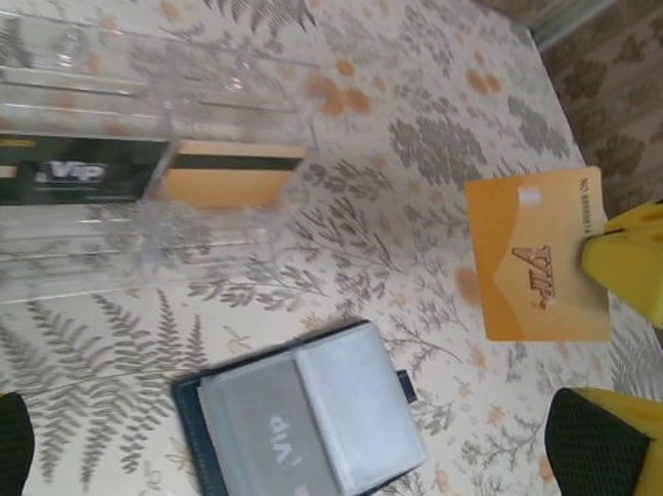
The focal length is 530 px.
<question>If I push the black card seen at (62, 171) from its left side, will it move toward the centre or away from the centre of the photo?</question>
<answer>Toward the centre.</answer>
<question>Dragging a cursor across the photo from the left edge to the right edge, which would it pass first, the orange card seen at (536, 259) or the grey card seen at (273, 439)?</question>
<answer>The grey card.</answer>
<question>If objects are stored in an array ordered by image column, with index 0 at the left, which gets the last index: the black card seen at (62, 171) or the gold card seen at (235, 173)?</question>
<answer>The gold card.</answer>
<question>To have a horizontal scan of the image reach the orange card seen at (536, 259) before the grey card seen at (273, 439), should it begin at the left or right edge?</question>
<answer>Right.</answer>
